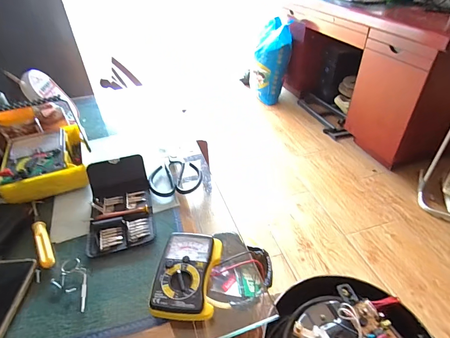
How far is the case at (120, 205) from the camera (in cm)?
51.3
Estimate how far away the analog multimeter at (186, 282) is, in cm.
38.8
